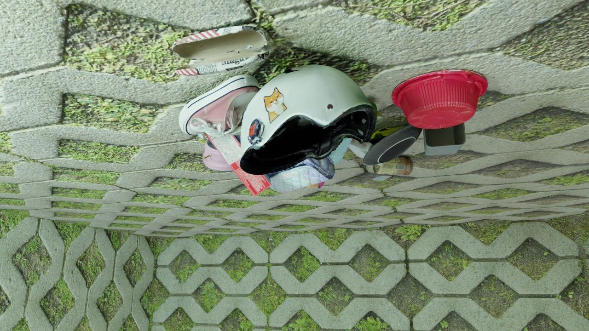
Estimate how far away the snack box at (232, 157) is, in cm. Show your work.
Edge pixels: (208, 134), (256, 195)
Physical size ~ 19.0 cm
Size in the image = sqrt((256 - 208)**2 + (195 - 134)**2) = 78 px
Focal length ~ 420 px
Distance = focal length * physical size / size in the image = 420 * 19.0 / 78 = 102.3 cm
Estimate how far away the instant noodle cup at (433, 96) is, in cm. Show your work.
Edge pixels: (392, 100), (487, 84)
Physical size ~ 20.3 cm
Size in the image = sqrt((487 - 392)**2 + (100 - 84)**2) = 96 px
Distance = focal length * physical size / size in the image = 420 * 20.3 / 96 = 88.8 cm
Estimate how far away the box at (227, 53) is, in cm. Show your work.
Edge pixels: (176, 69), (270, 51)
Physical size ~ 15.8 cm
Size in the image = sqrt((270 - 176)**2 + (69 - 51)**2) = 96 px
Distance = focal length * physical size / size in the image = 420 * 15.8 / 96 = 69.1 cm
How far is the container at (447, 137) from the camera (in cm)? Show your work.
Edge pixels: (423, 139), (465, 139)
Physical size ~ 10.2 cm
Size in the image = 465 - 423 = 42 px
Distance = focal length * physical size / size in the image = 420 * 10.2 / 42 = 102.0 cm
